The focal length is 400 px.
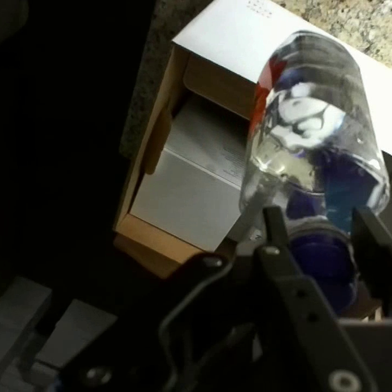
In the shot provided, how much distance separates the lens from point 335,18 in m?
0.556

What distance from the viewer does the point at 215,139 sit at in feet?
1.854

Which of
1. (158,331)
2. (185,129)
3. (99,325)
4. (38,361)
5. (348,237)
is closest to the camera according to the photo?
(158,331)

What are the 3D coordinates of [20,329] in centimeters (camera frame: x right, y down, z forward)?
(-126.5, 97.6, 310.6)

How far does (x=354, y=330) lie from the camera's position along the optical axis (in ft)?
0.296

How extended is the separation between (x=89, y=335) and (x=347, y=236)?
3341 mm

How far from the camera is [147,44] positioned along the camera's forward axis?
0.683 metres

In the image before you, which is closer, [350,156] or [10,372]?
[350,156]

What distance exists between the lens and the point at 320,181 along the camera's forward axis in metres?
0.172

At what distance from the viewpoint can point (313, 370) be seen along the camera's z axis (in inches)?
2.74

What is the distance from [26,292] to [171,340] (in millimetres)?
3511

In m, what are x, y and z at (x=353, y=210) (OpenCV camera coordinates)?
(0.068, 0.007, 0.167)

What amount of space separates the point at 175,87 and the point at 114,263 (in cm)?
248.8

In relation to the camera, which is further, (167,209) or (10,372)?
(10,372)

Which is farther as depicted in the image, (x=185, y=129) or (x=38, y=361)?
(x=38, y=361)

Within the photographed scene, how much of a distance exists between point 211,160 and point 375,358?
0.461 m

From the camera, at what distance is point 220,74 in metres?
0.490

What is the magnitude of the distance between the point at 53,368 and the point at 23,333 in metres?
0.355

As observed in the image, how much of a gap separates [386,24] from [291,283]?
567 millimetres

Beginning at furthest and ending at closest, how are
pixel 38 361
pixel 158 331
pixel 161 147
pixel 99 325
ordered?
pixel 99 325, pixel 38 361, pixel 161 147, pixel 158 331

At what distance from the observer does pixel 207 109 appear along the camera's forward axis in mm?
600

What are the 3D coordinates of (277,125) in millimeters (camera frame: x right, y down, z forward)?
(39, -34, 189)

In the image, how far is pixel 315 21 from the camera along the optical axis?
1.859ft
